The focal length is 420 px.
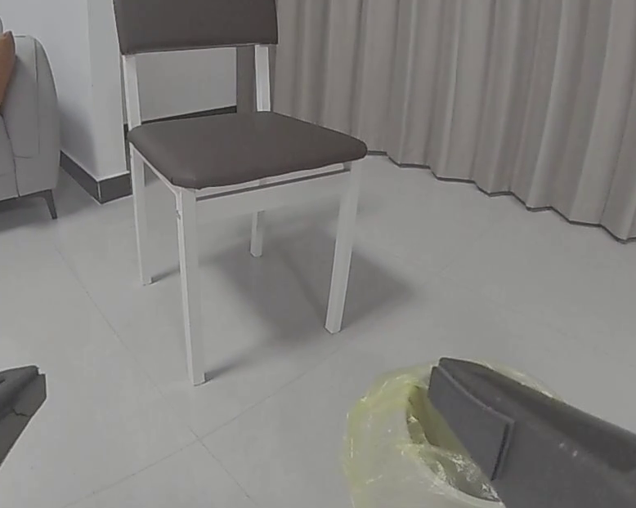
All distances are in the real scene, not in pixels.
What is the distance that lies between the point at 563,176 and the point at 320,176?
50.13 inches

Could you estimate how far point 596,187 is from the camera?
148.5 cm

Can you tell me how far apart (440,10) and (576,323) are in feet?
4.363

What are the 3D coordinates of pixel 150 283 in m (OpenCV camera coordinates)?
(-0.432, 0.089, 1.067)

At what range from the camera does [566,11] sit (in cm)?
127.2

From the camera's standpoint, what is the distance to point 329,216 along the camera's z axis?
4.931ft

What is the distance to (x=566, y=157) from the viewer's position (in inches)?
60.80

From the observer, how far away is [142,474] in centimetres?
62.9

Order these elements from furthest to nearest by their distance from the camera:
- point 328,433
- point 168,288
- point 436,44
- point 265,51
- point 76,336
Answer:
1. point 436,44
2. point 168,288
3. point 265,51
4. point 76,336
5. point 328,433

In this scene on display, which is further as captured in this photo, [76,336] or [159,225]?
[159,225]

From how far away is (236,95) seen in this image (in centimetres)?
256.9

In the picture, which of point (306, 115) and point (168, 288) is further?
point (306, 115)

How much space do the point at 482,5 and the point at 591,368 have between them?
53.21 inches

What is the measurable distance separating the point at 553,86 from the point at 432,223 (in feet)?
2.206

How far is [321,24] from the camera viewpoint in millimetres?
1986

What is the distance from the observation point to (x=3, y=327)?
0.825 metres

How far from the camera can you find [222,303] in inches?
40.78

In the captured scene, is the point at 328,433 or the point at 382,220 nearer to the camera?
the point at 328,433

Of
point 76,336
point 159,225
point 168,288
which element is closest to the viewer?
point 76,336

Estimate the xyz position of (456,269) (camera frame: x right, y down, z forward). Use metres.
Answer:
(0.408, 0.051, 1.273)

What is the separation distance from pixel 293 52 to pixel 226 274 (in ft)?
5.072

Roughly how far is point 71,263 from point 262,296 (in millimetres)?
557

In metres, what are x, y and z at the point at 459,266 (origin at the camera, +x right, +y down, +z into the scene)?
(0.419, 0.045, 1.281)
